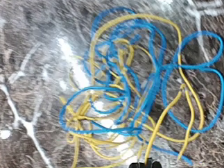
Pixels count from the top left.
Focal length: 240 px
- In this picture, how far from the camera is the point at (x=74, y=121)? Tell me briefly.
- Maybe 9.3 in.
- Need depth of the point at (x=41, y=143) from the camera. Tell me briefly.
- Its depth is about 10.1 in.
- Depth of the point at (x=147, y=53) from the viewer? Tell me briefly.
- Close to 8.0 in.
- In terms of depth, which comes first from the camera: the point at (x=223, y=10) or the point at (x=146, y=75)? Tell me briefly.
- Going with the point at (x=223, y=10).
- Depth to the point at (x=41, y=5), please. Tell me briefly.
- About 10.7 in.
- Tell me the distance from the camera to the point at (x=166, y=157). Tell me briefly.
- I'd say 7.5 in.
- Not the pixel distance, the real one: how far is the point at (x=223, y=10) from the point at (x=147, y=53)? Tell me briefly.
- Roughly 3.0 in in a straight line.
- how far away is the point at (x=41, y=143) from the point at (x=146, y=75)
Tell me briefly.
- About 5.6 in.
